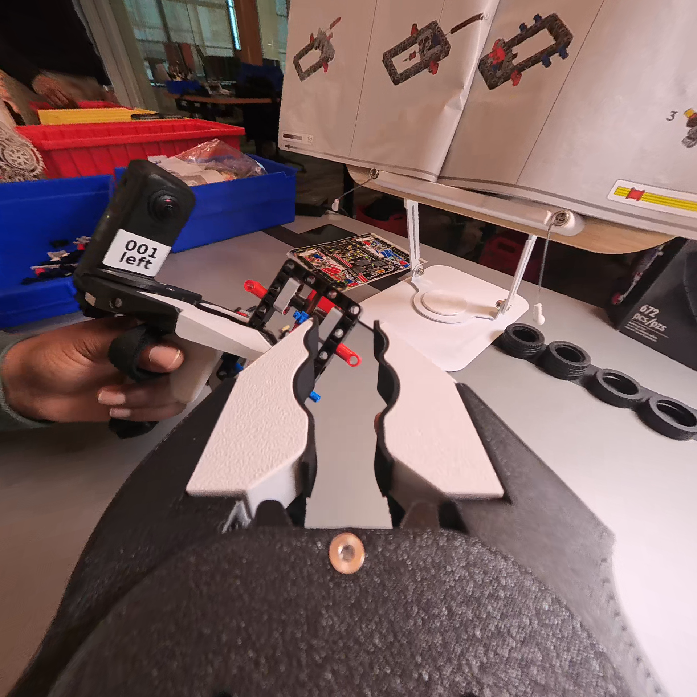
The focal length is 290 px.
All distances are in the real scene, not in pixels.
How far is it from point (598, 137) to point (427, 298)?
23.2cm

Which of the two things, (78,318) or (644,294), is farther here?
(78,318)

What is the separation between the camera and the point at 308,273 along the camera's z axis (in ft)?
0.564

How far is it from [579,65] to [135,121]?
1008mm

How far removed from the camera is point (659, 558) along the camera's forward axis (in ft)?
0.656

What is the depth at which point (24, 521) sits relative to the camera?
0.682 ft

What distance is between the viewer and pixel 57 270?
45.8cm

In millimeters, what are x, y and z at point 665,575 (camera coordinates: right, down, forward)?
(209, 150, 193)

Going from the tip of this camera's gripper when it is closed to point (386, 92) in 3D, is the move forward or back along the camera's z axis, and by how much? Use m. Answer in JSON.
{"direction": "forward", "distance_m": 0.142}

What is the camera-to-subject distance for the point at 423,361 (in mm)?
103

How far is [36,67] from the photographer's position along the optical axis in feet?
3.618

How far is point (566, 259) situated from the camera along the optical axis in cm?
191.8

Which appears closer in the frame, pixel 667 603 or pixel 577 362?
pixel 667 603

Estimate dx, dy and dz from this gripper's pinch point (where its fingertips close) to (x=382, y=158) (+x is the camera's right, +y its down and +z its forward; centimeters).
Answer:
(3.7, -18.8, 15.9)

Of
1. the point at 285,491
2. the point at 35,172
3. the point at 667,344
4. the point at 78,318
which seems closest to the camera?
the point at 285,491

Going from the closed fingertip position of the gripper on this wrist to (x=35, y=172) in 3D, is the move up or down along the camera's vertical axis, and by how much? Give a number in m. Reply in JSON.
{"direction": "up", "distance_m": 0.298}

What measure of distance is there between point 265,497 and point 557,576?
0.056 m

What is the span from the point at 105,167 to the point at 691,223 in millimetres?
879

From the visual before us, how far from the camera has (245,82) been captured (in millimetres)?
2901

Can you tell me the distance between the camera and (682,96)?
0.185 m

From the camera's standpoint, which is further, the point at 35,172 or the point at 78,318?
the point at 35,172

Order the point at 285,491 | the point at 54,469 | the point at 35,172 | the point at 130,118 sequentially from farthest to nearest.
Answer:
the point at 130,118, the point at 35,172, the point at 54,469, the point at 285,491

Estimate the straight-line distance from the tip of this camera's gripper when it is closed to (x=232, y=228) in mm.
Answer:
523

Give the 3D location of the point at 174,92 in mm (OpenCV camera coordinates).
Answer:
(-1724, -2532, 2891)

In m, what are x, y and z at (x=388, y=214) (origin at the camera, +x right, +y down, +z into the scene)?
(0.277, -0.933, 2.040)

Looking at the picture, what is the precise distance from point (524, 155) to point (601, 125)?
47 mm

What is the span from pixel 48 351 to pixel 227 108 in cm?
360.5
